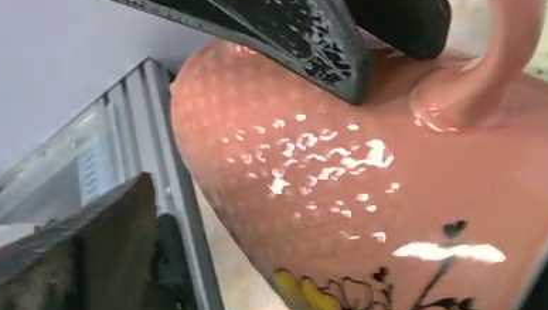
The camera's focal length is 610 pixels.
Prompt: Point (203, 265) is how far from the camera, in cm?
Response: 55.6 cm

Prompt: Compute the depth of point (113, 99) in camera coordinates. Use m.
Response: 0.732 m

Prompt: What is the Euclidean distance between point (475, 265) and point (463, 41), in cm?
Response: 40.6 cm

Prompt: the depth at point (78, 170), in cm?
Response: 71.7 cm

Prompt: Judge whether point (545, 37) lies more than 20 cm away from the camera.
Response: yes

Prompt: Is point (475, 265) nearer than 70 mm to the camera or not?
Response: no

